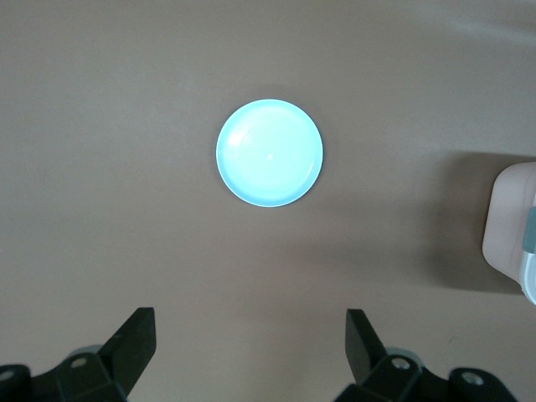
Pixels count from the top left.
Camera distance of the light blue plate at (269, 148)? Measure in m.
0.576 m
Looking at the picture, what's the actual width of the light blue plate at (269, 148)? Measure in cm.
18.5 cm
